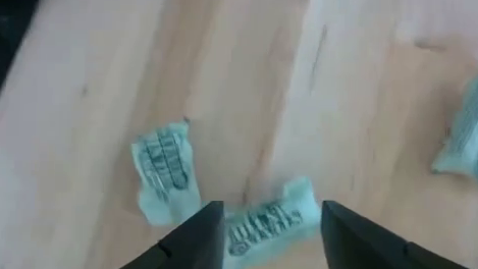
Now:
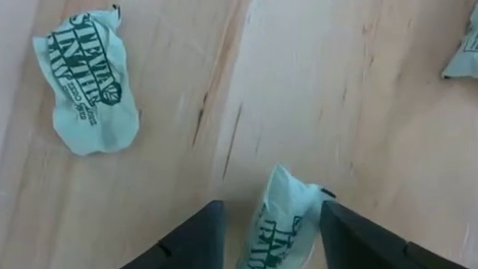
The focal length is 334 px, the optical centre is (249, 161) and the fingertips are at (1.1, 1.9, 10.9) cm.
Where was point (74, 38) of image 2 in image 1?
[159, 144]
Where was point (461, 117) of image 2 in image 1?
[446, 203]
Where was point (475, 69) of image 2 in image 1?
[454, 166]
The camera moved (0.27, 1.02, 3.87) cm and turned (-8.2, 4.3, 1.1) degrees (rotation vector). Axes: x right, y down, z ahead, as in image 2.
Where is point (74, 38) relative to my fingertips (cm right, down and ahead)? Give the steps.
In image 1: (159, 144)
Lens distortion: small
Without the rotation = (159, 144) rotated by (8.2, -4.3, -1.1) degrees = (129, 96)
Shift in y = 96 − 38 = 58 px
Pixels from centre = 96 − 161 = -65 px
Depth = (focal length × move down − pixels from centre × move ahead) ÷ shift = (334 × 1.02 − (-65) × 3.87) ÷ 58 = (340.68 − (-251.55)) ÷ 58 = 592.23 ÷ 58 = 10.2 cm
Right of the camera = (x − centre x) × depth ÷ focal length = (74 − 249) × 10.2 ÷ 334 = -5.3 cm
Down from the camera = (y − centre y) × depth ÷ focal length = (38 − 161) × 10.2 ÷ 334 = -3.8 cm
From the fingertips = (right, down, depth) − fingertips = (-5.3, -3.8, 10.2) − (1.1, 1.9, 10.9) = (-6.4, -5.7, -0.7) cm
Between the fingers? no
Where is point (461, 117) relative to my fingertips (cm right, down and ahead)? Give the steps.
In image 1: (446, 203)
Lens distortion: small
Without the rotation = (446, 203) rotated by (8.2, -4.3, -1.1) degrees = (413, 151)
Shift in x = 413 − 461 = -48 px
Pixels from centre = 413 − 249 = 164 px
Depth = (focal length × move right − pixels from centre × move ahead) ÷ shift = (334 × 0.27 − 164 × 3.87) ÷ (-48) = (90.18 − 634.68) ÷ (-48) = -544.5 ÷ (-48) = 11.3 cm
Right of the camera = (x − centre x) × depth ÷ focal length = (461 − 249) × 11.3 ÷ 334 = 7.2 cm
Down from the camera = (y − centre y) × depth ÷ focal length = (117 − 161) × 11.3 ÷ 334 = -1.5 cm
From the fingertips = (right, down, depth) − fingertips = (7.2, -1.5, 11.3) − (1.1, 1.9, 10.9) = (6.1, -3.4, 0.4) cm
Between the fingers? no
